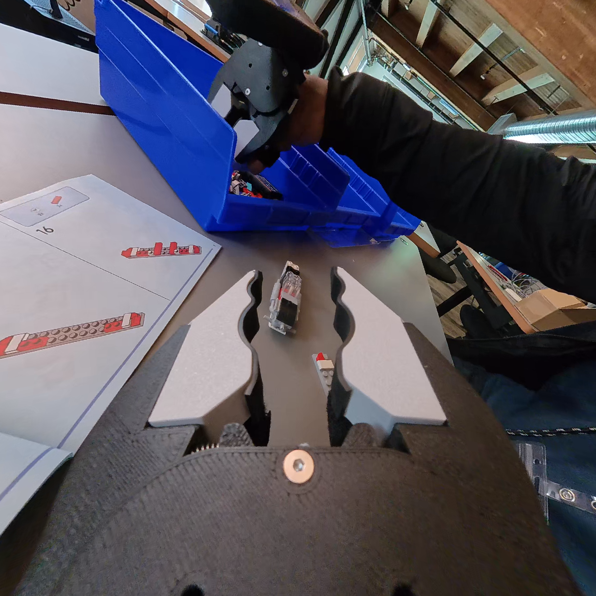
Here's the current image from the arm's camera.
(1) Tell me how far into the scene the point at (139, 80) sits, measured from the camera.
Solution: 261 millimetres
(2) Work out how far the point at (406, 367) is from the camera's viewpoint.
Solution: 76 millimetres
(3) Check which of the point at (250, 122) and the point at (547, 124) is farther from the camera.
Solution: the point at (547, 124)
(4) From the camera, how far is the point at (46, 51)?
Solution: 328 millimetres
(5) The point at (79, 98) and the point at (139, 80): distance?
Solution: 103 millimetres
